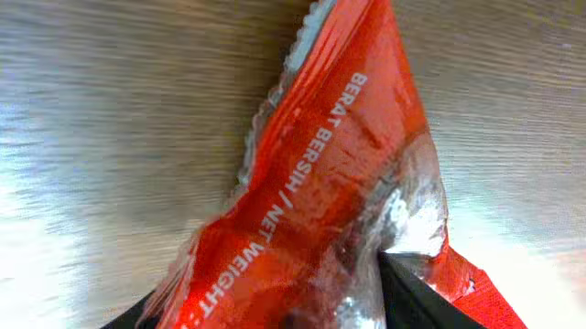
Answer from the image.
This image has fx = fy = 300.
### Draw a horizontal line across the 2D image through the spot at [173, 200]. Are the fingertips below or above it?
below

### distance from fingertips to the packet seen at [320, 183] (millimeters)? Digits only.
38

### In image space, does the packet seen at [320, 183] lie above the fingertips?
yes

